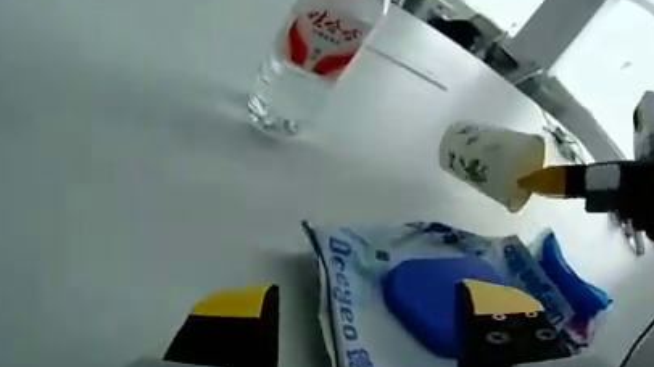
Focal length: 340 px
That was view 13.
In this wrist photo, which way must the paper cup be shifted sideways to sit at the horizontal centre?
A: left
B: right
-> A
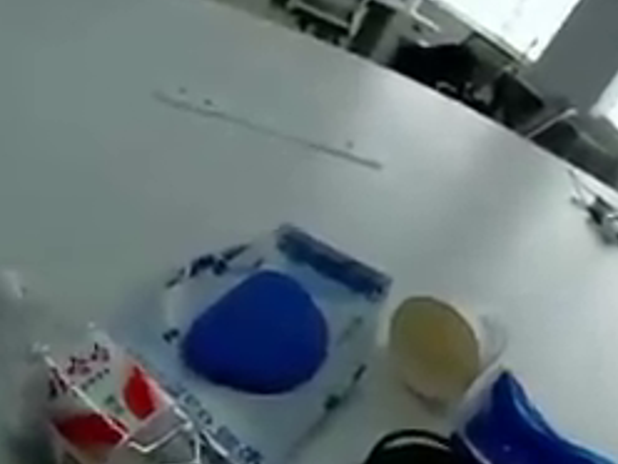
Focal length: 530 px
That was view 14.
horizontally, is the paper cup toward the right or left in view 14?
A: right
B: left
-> A
